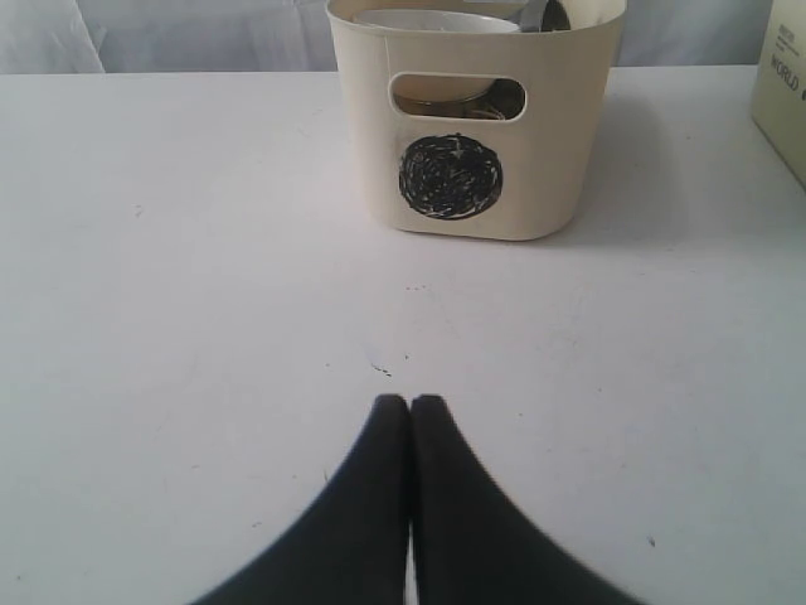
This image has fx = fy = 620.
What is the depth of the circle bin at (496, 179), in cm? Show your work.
Real size ≈ 15.1 cm
Edges: (349, 120), (597, 120)
Size in the image = 597 - 349 = 248 px
Distance = focal length * real size / size in the image = 620 * 15.1 / 248 = 37.8 cm
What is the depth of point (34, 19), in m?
0.748
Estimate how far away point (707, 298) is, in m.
0.370
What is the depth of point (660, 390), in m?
0.316
